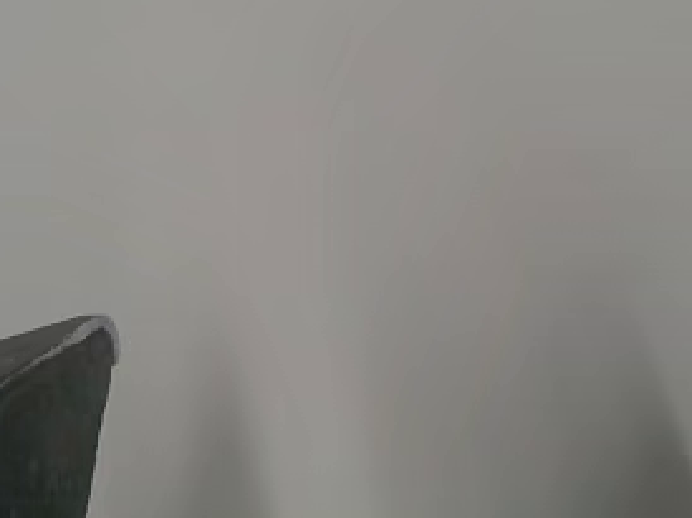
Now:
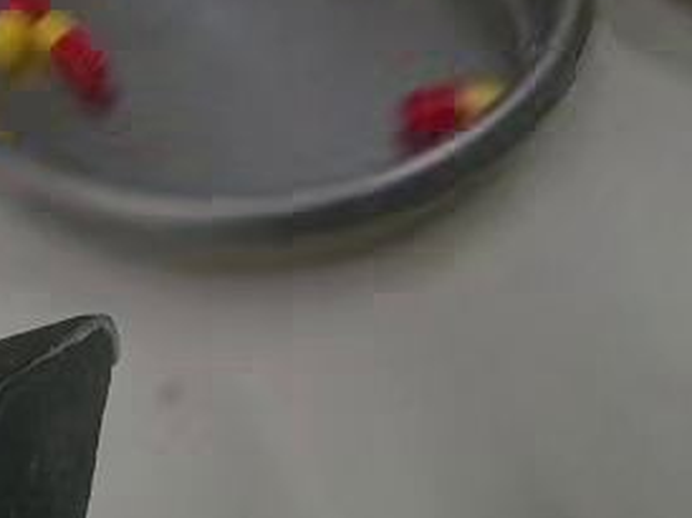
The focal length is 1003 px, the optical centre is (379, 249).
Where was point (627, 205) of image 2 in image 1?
out of view
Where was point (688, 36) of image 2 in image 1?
out of view
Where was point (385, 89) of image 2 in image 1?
out of view
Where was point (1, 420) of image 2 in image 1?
on the gripper
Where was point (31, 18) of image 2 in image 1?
out of view
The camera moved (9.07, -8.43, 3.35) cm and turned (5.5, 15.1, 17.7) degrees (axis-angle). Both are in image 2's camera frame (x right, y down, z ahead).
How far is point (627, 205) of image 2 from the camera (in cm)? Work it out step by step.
Match in image 1: out of view, so can't triangulate
Estimated depth ~ 16.5 cm
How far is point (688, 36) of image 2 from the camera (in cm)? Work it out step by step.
Match in image 1: out of view, so can't triangulate
Estimated depth ~ 18.4 cm
